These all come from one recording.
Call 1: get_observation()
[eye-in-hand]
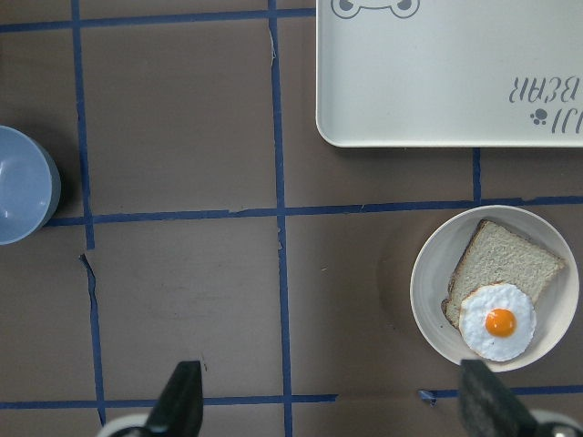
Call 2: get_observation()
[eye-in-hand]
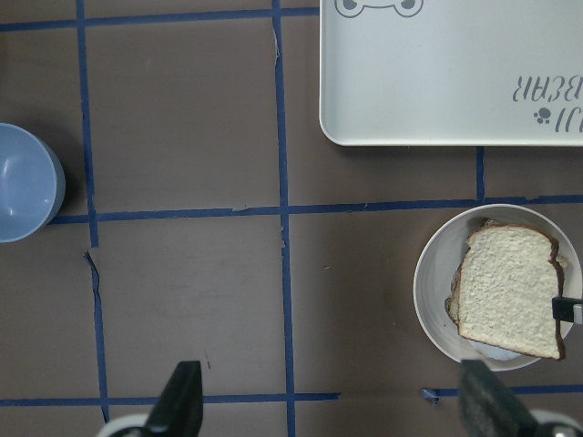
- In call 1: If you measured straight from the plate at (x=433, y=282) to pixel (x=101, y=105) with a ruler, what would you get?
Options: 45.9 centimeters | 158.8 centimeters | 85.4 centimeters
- 45.9 centimeters
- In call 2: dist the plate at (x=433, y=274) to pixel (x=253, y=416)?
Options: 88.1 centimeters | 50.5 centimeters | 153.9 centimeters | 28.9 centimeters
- 28.9 centimeters
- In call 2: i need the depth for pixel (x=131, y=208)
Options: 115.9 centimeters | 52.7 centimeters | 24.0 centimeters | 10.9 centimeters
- 52.7 centimeters
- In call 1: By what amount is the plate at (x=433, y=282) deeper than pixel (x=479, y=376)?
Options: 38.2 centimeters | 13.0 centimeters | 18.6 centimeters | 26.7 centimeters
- 38.2 centimeters
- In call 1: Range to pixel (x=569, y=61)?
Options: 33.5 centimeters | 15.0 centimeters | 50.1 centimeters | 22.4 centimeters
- 50.1 centimeters
